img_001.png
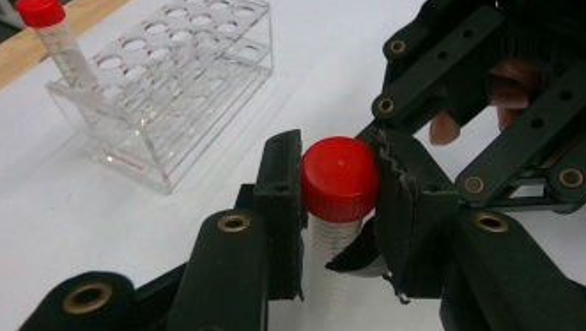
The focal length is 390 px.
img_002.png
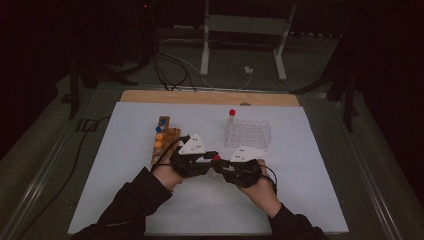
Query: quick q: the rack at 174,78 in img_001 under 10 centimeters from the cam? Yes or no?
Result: No.
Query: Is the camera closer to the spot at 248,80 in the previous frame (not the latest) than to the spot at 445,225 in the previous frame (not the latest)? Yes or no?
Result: No.
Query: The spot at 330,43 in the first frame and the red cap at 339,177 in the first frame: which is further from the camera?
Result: spot at 330,43 in the first frame
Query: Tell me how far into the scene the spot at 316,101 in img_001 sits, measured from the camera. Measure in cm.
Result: 33.9
